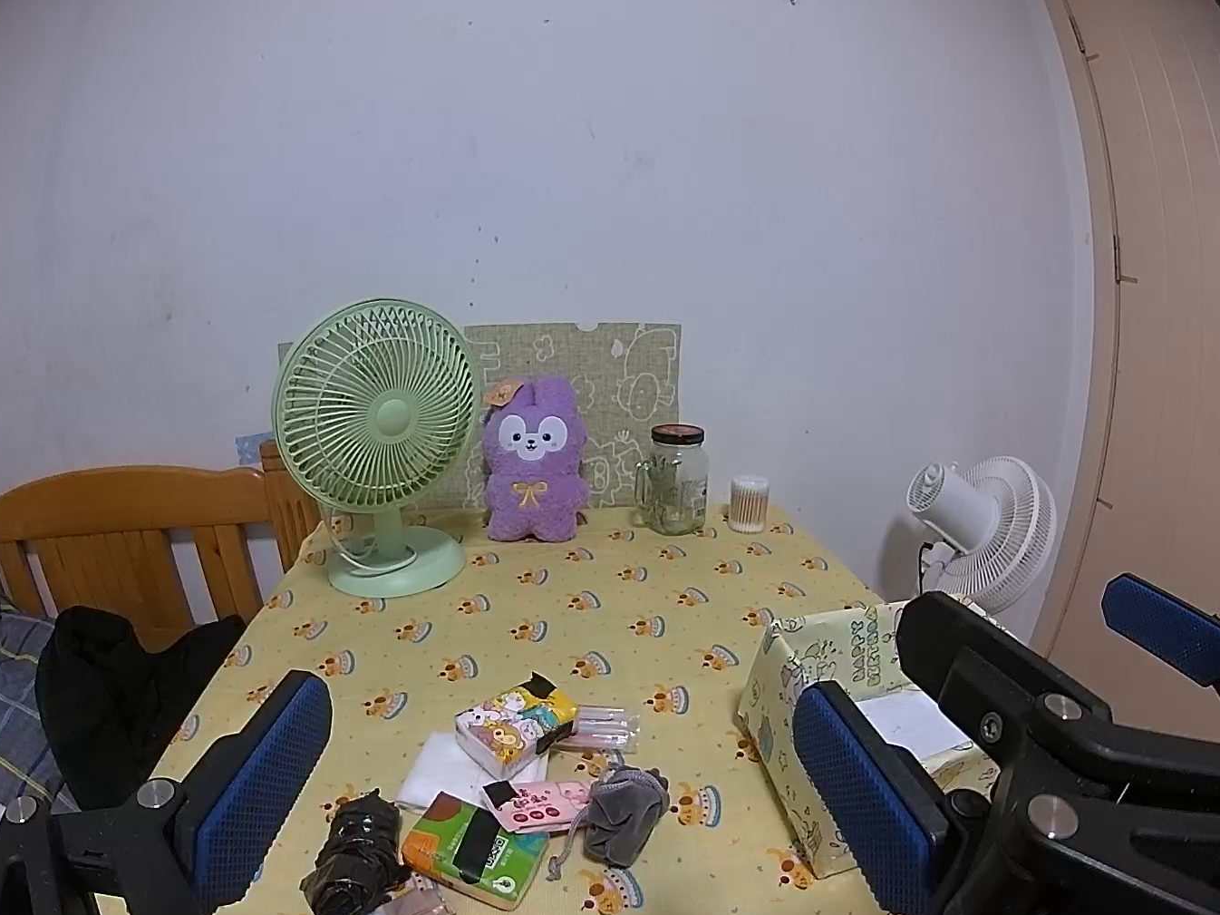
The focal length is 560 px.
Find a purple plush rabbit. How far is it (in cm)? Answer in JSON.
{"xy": [535, 436], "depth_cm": 72.6}
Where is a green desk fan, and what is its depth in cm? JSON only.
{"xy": [373, 408], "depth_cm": 49.4}
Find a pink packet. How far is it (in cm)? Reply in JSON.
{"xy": [519, 804], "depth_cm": 30.3}
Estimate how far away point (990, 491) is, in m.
0.75
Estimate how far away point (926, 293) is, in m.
0.77
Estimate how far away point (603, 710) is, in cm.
39.2
